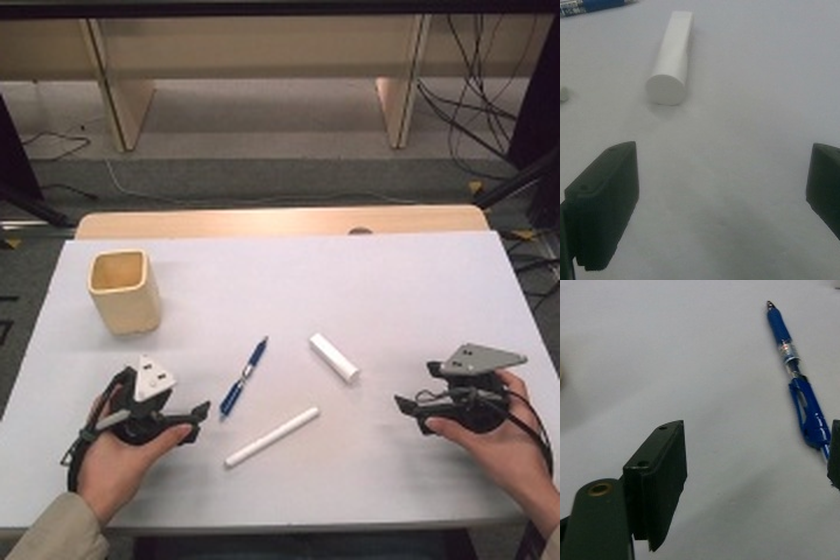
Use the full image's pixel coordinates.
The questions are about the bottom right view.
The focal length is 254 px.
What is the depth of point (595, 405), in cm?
18.0
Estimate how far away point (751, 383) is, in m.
0.183
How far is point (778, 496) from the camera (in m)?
0.140
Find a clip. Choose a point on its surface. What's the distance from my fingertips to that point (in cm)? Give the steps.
Where the fingertips would meet: pixel (758, 437), depth ≈ 11.4 cm
Clip: pixel (799, 390), depth ≈ 16.8 cm
Forward = object depth − fingertip depth = 16.8 − 11.4 = 5.4 cm
Right of the fingertips ≈ 3.2 cm
Down from the fingertips ≈ -2.7 cm
Total distance = √(forward² + right² + down²) = √(5.4² + 3.2² + (-2.7)²) = 6.8 cm
